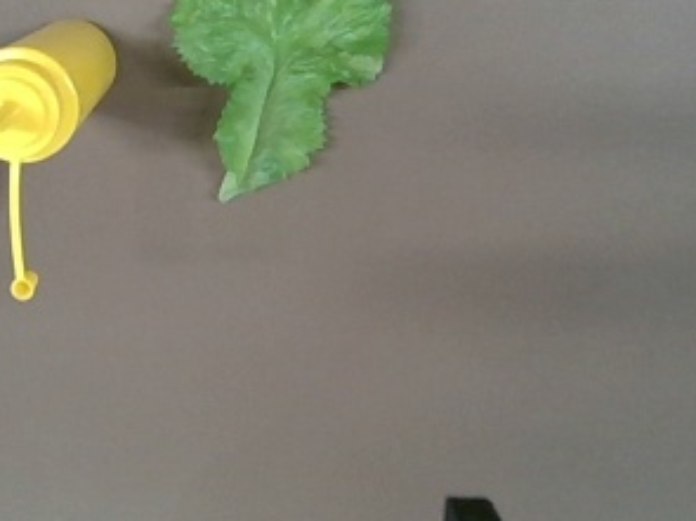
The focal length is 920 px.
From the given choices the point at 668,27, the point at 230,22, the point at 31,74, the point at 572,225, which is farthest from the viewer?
the point at 572,225

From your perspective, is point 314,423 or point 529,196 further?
point 314,423

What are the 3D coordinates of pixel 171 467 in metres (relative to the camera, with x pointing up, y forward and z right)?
(-0.130, 0.576, -0.112)

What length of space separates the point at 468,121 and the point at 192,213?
16.3 cm

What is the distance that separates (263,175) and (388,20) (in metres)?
0.108

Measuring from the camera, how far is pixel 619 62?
19.82 inches

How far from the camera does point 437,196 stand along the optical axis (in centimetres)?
52.4

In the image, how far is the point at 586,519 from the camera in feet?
1.992

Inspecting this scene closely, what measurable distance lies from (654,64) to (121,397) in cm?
36.2

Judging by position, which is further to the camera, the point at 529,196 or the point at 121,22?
the point at 529,196

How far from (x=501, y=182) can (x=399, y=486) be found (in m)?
0.204

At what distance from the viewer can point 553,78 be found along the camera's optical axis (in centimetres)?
50.5

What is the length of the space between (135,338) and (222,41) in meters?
0.190

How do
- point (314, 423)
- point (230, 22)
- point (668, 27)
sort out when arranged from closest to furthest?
point (230, 22), point (668, 27), point (314, 423)

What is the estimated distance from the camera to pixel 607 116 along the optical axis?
1.687 ft

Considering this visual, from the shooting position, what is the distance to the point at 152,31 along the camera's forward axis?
479 millimetres

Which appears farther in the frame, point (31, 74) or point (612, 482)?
point (612, 482)

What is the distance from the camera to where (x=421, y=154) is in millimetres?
515

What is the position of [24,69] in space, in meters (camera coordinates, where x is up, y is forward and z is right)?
(0.074, 0.340, -0.125)

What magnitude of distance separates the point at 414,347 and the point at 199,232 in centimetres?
14.5

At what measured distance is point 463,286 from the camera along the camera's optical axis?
545 millimetres

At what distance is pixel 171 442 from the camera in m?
0.569

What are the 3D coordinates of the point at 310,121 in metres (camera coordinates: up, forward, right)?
(0.076, 0.492, -0.021)
